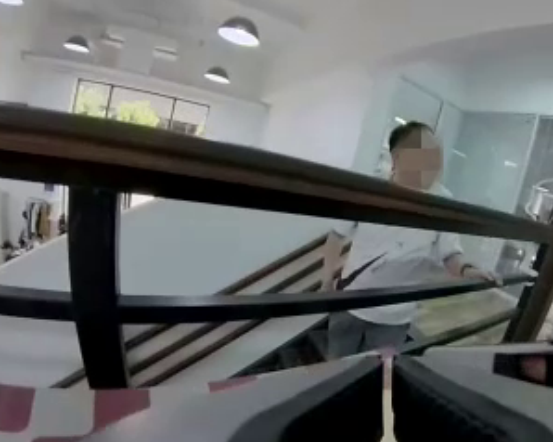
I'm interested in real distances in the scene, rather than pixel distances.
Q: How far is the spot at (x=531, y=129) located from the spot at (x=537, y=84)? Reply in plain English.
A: It's about 60 cm.
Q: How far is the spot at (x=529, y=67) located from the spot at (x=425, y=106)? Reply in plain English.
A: It's about 154 cm.
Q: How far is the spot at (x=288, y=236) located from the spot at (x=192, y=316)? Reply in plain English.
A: It's about 163 cm.
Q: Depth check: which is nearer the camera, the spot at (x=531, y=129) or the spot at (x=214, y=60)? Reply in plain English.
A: The spot at (x=531, y=129) is the nearer one.
